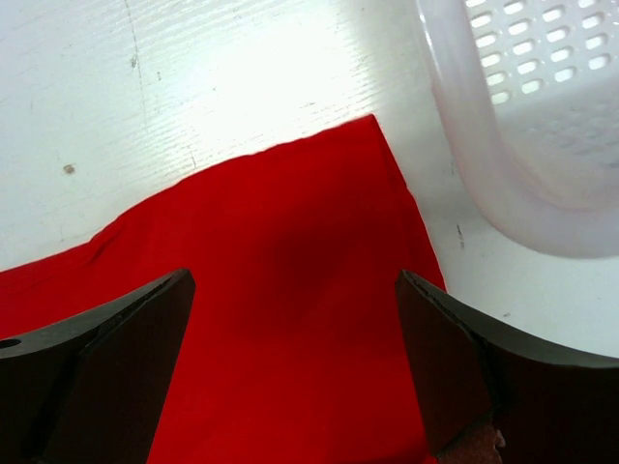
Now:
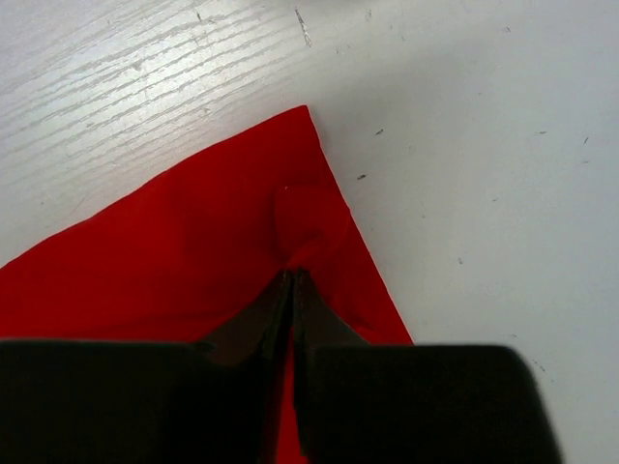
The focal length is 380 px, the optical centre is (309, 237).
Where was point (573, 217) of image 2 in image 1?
out of view
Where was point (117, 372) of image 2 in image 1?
on the gripper
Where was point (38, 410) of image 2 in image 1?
on the gripper
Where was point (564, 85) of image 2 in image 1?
out of view
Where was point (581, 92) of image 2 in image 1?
out of view
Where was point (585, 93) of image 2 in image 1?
out of view
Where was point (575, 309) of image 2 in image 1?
out of view
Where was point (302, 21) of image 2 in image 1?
[460, 233]
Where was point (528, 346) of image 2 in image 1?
out of view
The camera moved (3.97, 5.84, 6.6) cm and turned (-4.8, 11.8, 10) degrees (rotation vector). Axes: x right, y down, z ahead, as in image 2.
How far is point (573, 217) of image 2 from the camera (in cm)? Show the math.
Match in image 1: out of view, so can't triangulate
Estimated depth ≈ 20.8 cm
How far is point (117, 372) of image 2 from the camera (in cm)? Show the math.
Match in image 1: it moves with the camera, so can't triangulate
Estimated depth ≈ 3.2 cm
